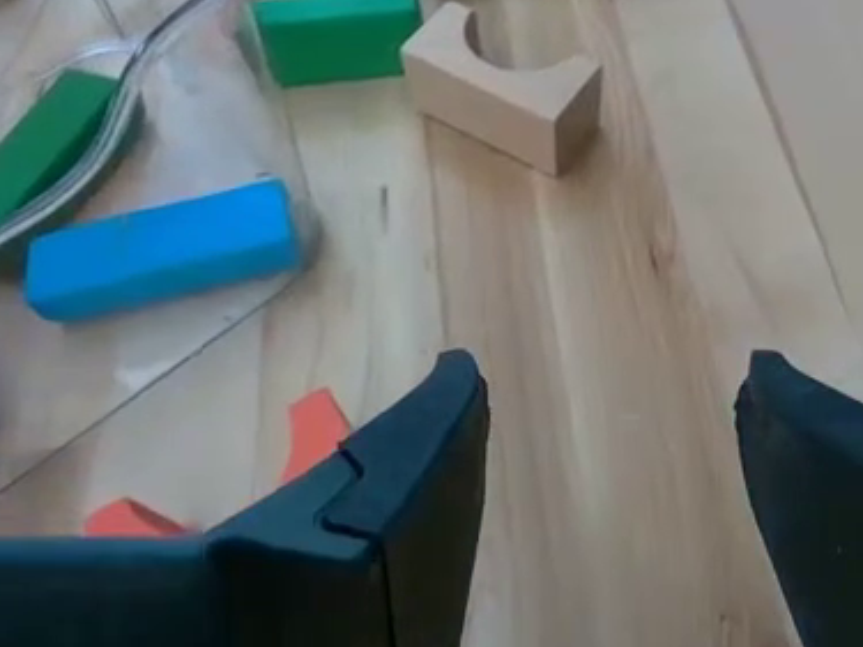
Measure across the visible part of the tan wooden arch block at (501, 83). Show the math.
True span ≈ 6.7 cm
Edges: (412, 39), (594, 129)
Span in the image = √((594 − 412)² + (129 − 39)²) = 203 px
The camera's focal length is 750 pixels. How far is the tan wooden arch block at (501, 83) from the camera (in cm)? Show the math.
Distance from the camera = focal length × true span / span in the image = 750 × 6.7 / 203 = 24.8 cm
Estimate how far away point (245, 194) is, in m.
0.227
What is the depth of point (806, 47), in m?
0.283
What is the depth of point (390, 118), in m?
0.267
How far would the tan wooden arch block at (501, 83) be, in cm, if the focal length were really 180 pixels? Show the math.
Distance from the camera = focal length × true span / span in the image = 180 × 6.7 / 203 = 5.9 cm
